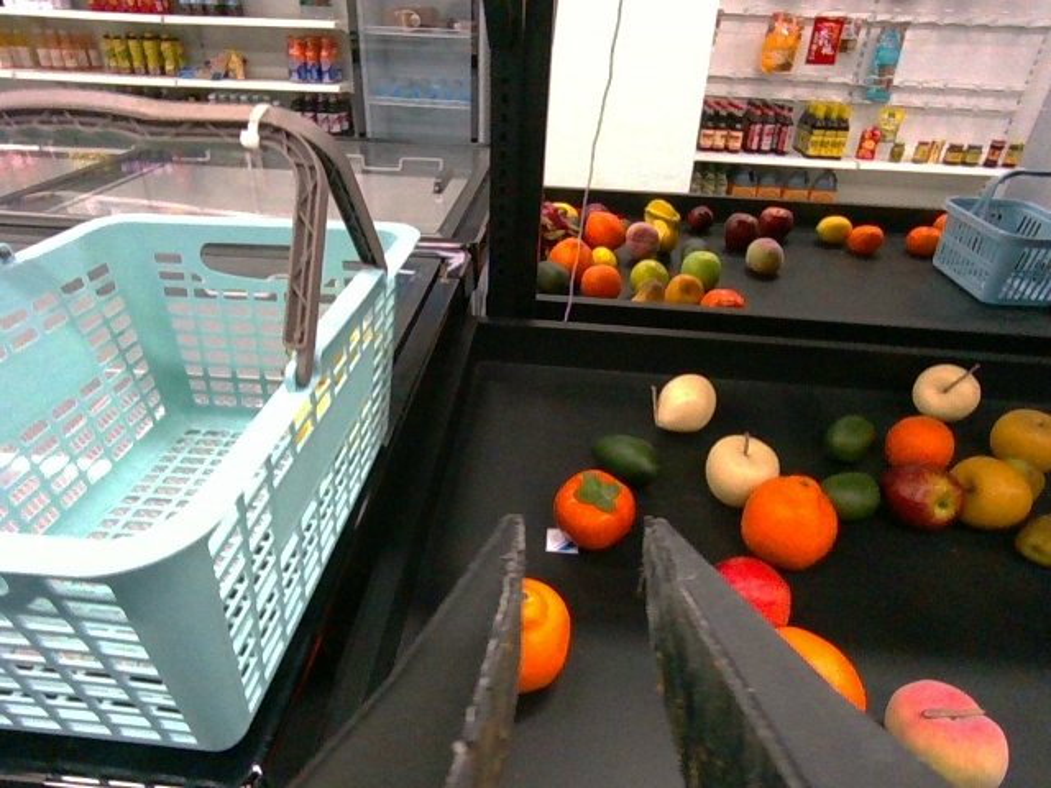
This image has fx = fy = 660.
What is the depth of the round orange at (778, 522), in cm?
65.3
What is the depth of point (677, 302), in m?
1.211
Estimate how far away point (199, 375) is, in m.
0.597
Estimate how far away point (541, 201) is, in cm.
98.2
